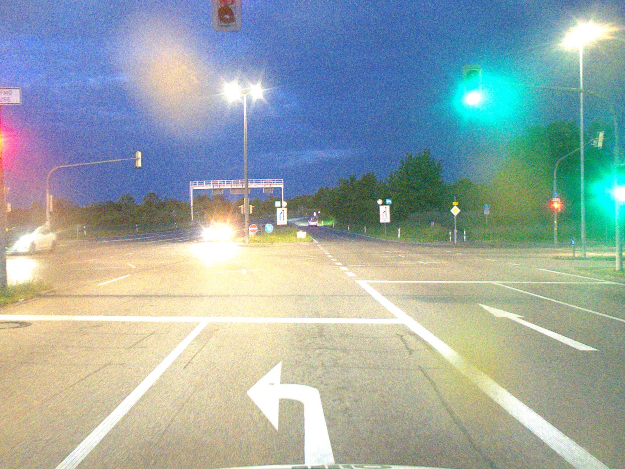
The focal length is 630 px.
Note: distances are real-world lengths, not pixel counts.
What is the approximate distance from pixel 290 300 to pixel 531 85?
1277 cm

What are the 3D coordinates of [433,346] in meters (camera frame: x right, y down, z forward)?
(1.58, 1.39, 8.26)

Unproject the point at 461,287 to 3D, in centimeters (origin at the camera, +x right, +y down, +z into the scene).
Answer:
(385, 130, 1637)

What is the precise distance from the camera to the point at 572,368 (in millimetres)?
7104

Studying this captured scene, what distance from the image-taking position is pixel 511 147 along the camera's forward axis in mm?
63597

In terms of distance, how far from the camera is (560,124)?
205ft

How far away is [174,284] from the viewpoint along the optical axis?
661 inches

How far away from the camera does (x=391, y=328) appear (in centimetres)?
970

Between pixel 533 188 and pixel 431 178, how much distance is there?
15218 mm

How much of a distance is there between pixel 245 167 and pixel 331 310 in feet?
122

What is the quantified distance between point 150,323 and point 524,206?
57.1 meters

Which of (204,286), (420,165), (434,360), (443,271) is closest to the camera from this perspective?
(434,360)

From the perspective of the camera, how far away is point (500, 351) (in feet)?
26.4

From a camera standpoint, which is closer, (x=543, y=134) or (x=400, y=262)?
(x=400, y=262)

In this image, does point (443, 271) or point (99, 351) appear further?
point (443, 271)

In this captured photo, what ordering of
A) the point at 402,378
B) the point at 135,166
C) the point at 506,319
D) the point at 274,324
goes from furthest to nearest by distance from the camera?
1. the point at 135,166
2. the point at 506,319
3. the point at 274,324
4. the point at 402,378

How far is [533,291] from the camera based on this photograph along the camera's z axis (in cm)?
1545

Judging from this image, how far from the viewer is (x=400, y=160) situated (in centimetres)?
7770

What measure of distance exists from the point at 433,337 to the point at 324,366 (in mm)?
2518

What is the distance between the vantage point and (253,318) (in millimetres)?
10813

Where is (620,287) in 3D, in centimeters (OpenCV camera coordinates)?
(803, 132, 1648)

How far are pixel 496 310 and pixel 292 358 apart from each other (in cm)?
573

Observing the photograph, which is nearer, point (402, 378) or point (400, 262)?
point (402, 378)
